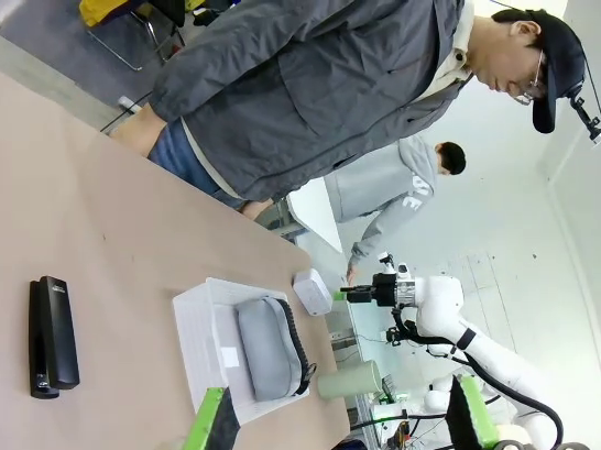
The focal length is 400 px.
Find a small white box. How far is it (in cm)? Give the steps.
Pixel: (309, 288)
Opposite edges: (300, 299), (325, 286)
Apparent span = sqrt((325 - 300)^2 + (299 - 286)^2) = 28 px
Physical span ≈ 7.9 cm
Distance = focal length * physical span / apparent span = 400 * 7.9 / 28 = 112.9 cm
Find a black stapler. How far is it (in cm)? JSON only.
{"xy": [53, 365], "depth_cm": 30.4}
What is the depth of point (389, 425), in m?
2.113
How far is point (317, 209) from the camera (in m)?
1.670
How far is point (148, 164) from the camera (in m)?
0.614
